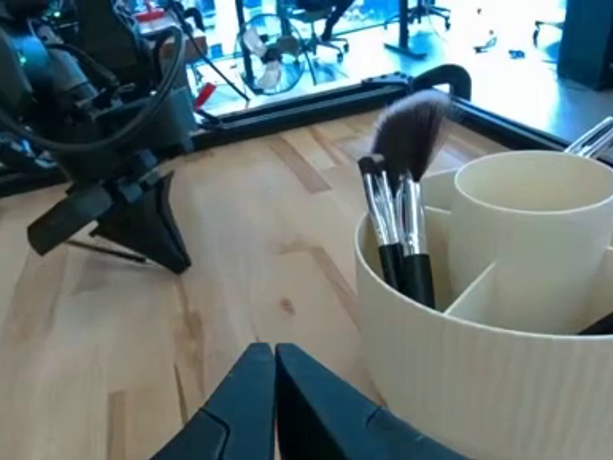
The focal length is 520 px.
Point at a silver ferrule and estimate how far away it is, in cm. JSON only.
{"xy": [413, 213], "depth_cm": 25.3}
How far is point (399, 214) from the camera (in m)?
0.256
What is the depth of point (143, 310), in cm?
39.2
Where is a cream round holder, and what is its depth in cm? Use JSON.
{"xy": [532, 398], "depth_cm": 19.4}
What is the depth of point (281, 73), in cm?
370.0
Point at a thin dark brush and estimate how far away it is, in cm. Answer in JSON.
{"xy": [410, 135], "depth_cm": 25.5}
